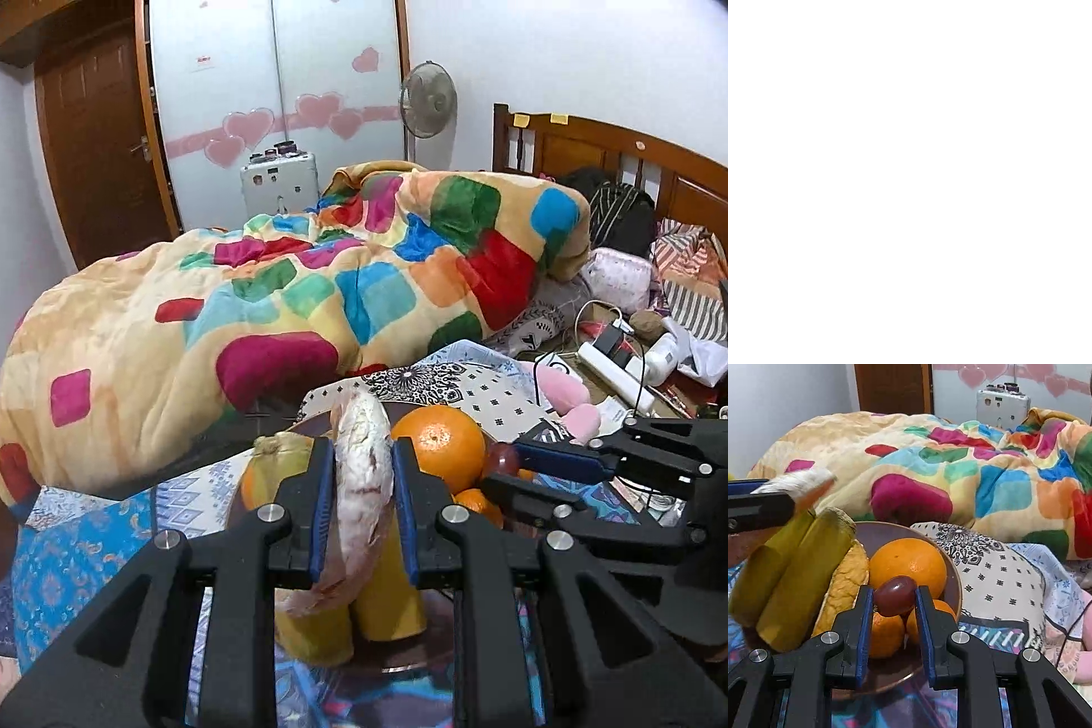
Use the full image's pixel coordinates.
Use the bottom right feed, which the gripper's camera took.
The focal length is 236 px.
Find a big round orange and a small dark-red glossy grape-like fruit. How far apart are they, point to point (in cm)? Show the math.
Big round orange: at (908, 566), depth ≈ 16.3 cm
Small dark-red glossy grape-like fruit: at (895, 590), depth ≈ 11.5 cm
Offset in the image plane ≈ 1.2 cm
Depth offset = 16.3 - 11.5 = 4.8 cm
Straight-line distance = √(offset in the image plane² + depth offset²) = √(1.2² + 4.8²) = 4.9 cm
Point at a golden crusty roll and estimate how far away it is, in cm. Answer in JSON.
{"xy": [847, 581], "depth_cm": 14.7}
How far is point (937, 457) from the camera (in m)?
0.579
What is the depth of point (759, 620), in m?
0.150
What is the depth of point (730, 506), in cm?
8.8
